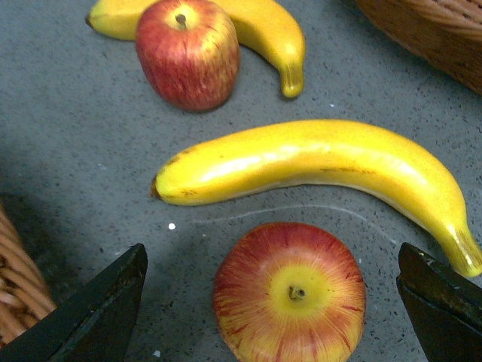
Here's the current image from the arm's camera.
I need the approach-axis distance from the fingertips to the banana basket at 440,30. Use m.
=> approx. 0.141 metres
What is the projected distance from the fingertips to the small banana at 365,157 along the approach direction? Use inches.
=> approx. 3.3 inches
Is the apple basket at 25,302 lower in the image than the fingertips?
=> yes
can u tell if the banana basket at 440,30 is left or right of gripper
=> right
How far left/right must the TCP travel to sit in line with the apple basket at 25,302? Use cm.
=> 9.0 centimetres left
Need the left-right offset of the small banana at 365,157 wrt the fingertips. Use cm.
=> 6.5 centimetres right
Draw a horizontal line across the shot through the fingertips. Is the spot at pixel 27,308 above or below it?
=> below
